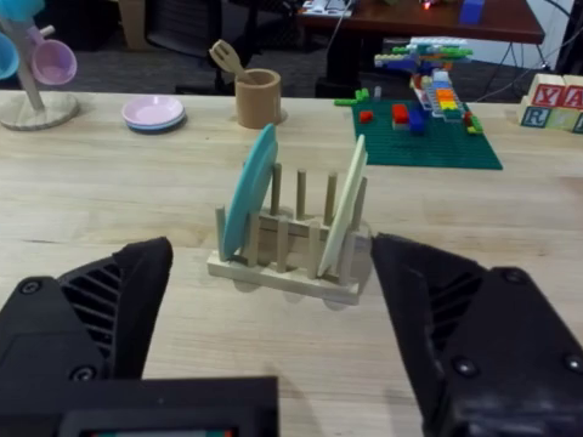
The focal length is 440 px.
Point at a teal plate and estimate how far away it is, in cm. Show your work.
Location: (261, 158)
Edges: (226, 255), (274, 129)
Span in the image = √((274 − 226)² + (255 − 129)²) = 135 px
Real span ≈ 10.3 cm
Depth = focal length × real span ÷ span in the image = 440 × 10.3 ÷ 135 = 33.6 cm
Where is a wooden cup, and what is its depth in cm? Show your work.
Location: (256, 96)
Edges: (258, 69), (258, 128)
Span in the image = 128 − 69 = 59 px
Real span ≈ 7.7 cm
Depth = focal length × real span ÷ span in the image = 440 × 7.7 ÷ 59 = 57.4 cm
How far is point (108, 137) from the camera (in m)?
0.558
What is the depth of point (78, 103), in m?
0.617
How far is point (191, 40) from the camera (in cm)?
193.4
